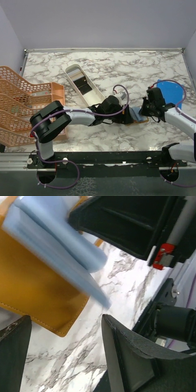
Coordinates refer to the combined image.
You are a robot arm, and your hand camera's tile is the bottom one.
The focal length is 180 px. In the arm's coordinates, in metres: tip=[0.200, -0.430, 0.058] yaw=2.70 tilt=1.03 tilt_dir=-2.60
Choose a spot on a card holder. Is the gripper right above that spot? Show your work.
Card holder: at (20, 277)
Going straight down, the gripper lands at: (50, 314)
Error right in the image: about -0.028 m
Error up in the image: about 0.034 m
Image right, in the arm's axes = (cos(yaw), sin(yaw)) = (cos(2.70), sin(2.70)) = (-0.904, 0.427)
Image up, in the arm's axes = (-sin(yaw), cos(yaw)) = (-0.427, -0.904)
Move = error right * image right + error up * image up = -0.028 * (-0.904, 0.427) + 0.034 * (-0.427, -0.904) = (0.011, -0.043) m
Target = tip + move = (0.200, -0.430) + (0.011, -0.043) = (0.211, -0.473) m
Length of the move = sqrt(0.011^2 + (-0.043)^2) = 0.044 m
Lined up (within 0.02 m)? 0.044 >= 0.02, so no
